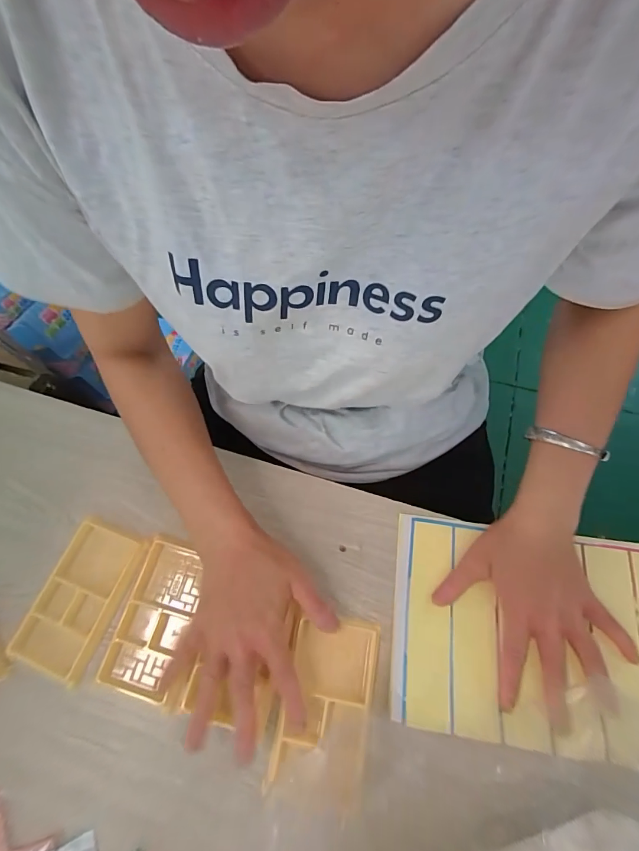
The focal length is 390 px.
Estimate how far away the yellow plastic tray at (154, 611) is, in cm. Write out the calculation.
Edges: (188, 547), (132, 696)
Actual size ≈ 15.2 cm
Size in the image = √((188 - 132)² + (696 - 547)²) = 159 px
Depth = focal length × actual size / size in the image = 390 × 15.2 / 159 = 37.3 cm
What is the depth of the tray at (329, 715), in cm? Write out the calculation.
Edges: (357, 620), (320, 808)
Actual size ≈ 16.2 cm
Size in the image = √((357 - 320)² + (808 - 620)²) = 192 px
Depth = focal length × actual size / size in the image = 390 × 16.2 / 192 = 32.9 cm
